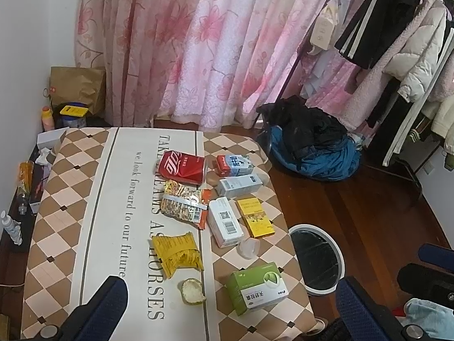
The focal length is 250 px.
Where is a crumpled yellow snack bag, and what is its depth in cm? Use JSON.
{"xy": [178, 253], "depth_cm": 42.2}
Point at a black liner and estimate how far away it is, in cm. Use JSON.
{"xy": [316, 257], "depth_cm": 86.0}
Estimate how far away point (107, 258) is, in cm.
42.0
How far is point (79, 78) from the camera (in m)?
0.965
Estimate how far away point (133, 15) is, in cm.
71.2
